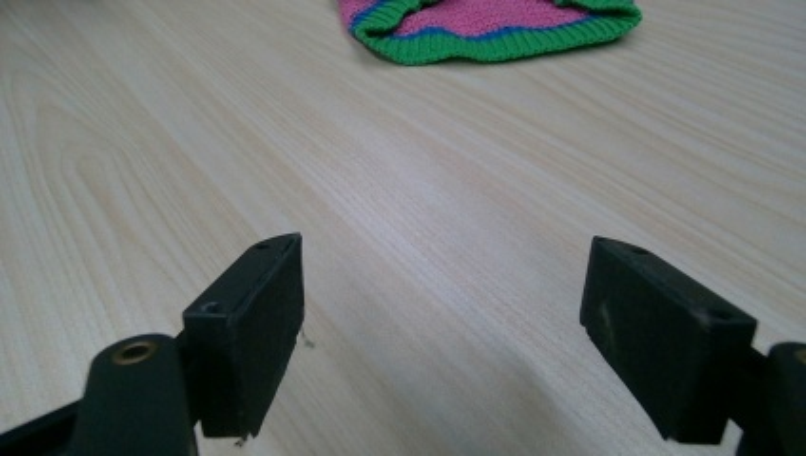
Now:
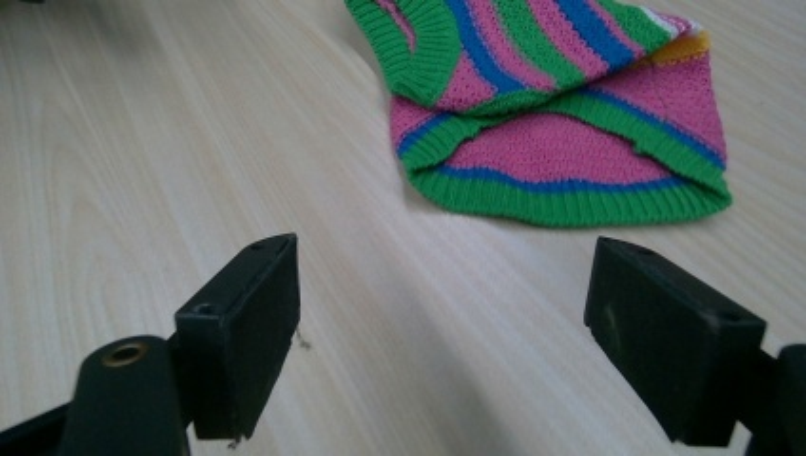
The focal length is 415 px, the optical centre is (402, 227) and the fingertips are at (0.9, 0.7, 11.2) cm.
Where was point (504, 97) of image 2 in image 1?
out of view
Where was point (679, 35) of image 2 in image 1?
out of view
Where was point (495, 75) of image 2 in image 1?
out of view
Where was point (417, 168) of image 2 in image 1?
[369, 29]
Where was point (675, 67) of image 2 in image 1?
out of view
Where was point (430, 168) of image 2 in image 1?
[381, 33]
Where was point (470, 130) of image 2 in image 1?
[412, 3]
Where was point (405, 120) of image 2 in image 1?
[353, 6]
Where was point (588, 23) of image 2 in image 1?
out of view
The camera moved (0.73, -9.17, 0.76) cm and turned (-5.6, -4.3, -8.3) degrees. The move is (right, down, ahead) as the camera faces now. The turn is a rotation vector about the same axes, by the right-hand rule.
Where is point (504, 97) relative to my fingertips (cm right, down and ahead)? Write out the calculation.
Match in image 1: out of view, so can't triangulate
Depth ≈ 19.4 cm
Right of the camera = (x − centre x) × depth ÷ focal length = (504 − 402) × 19.4 ÷ 415 = 4.8 cm
Down from the camera = (y − centre y) × depth ÷ focal length = (97 − 227) × 19.4 ÷ 415 = -6.1 cm
Offset = (right, down, depth) − fingertips = (4.8, -6.1, 19.4) − (0.9, 0.7, 11.2) = (3.9, -6.8, 8.2) cm
Would closing now pinch that exact spot? no
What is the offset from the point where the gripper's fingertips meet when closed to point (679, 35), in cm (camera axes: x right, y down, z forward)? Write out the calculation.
Match in image 1: out of view, so can't triangulate
Depth ≈ 20.1 cm
Right of the camera ≈ 13.6 cm
Down from the camera ≈ -9.5 cm
Offset = (right, down, depth) − fingertips = (13.6, -9.5, 20.1) − (0.9, 0.7, 11.2) = (12.7, -10.2, 8.9) cm
Would closing now pinch that exact spot? no
